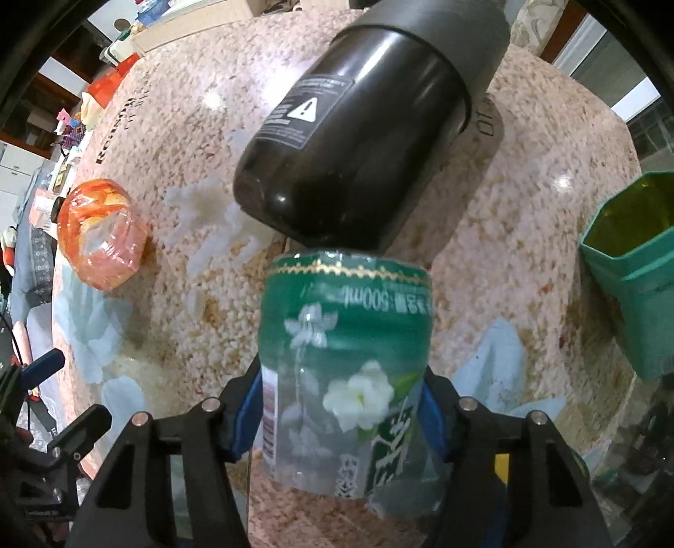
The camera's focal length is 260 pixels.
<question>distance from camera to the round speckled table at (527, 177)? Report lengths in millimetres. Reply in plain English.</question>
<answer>The round speckled table at (527, 177) has a depth from the camera of 111 millimetres.</answer>
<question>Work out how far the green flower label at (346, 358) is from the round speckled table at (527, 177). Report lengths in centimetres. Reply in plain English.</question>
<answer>The distance separating the green flower label at (346, 358) and the round speckled table at (527, 177) is roughly 14.4 centimetres.</answer>
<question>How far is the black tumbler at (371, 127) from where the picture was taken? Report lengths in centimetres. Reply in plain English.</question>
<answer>Along the camera's viewing axis, the black tumbler at (371, 127) is 6.1 centimetres out.</answer>
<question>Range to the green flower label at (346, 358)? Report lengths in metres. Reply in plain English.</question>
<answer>The green flower label at (346, 358) sits 0.063 metres from the camera.</answer>
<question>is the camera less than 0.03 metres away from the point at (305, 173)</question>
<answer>No</answer>
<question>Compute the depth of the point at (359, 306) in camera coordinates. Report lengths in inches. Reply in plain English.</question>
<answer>Measured from the camera, the point at (359, 306) is 2.5 inches away.</answer>
